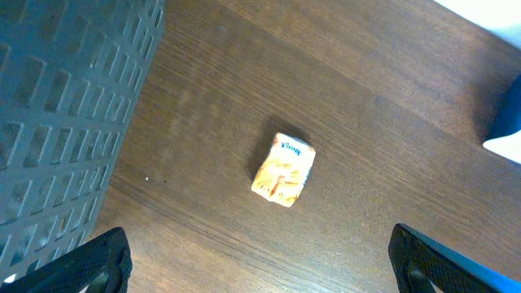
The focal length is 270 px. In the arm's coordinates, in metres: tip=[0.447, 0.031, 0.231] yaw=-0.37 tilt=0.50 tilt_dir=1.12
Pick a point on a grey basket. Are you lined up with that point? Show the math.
Grey basket: at (78, 45)
Spot straight below the gripper: (251, 184)
Gap right in the image ~ -0.111 m
Gap up in the image ~ 0.098 m
Image right, in the arm's axes = (cos(yaw), sin(yaw)) = (cos(-0.37), sin(-0.37)) = (0.932, -0.362)
Image up, in the arm's axes = (-sin(yaw), cos(yaw)) = (0.362, 0.932)
Move = gap right * image right + gap up * image up = -0.111 * (0.932, -0.362) + 0.098 * (0.362, 0.932) = (-0.068, 0.132) m
Target = tip + move = (0.447, 0.031) + (-0.068, 0.132) = (0.379, 0.163) m
Distance to move = sqrt((-0.068)**2 + 0.132**2) = 0.148 m
Lined up (within 0.02 m)? 0.148 >= 0.02, so no
